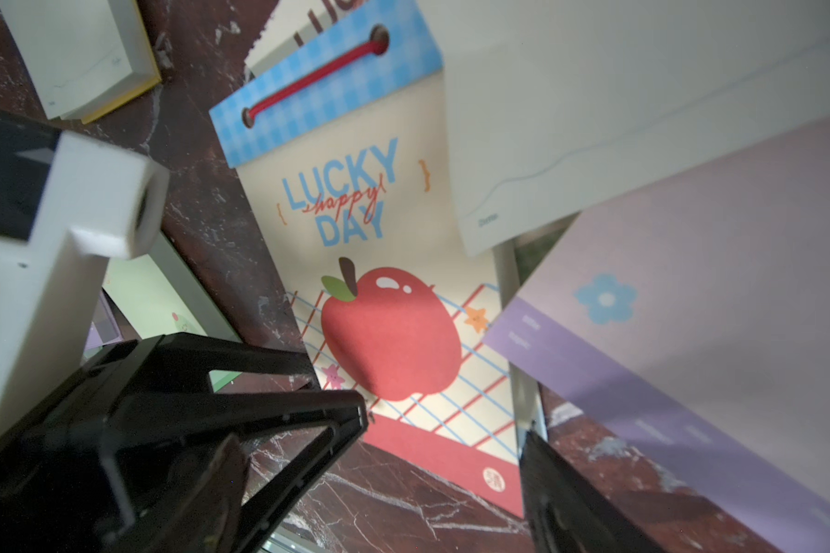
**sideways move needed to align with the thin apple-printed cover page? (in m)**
right 0.005 m

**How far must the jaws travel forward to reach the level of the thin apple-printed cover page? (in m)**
0.031 m

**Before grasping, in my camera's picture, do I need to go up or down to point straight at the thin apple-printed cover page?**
up

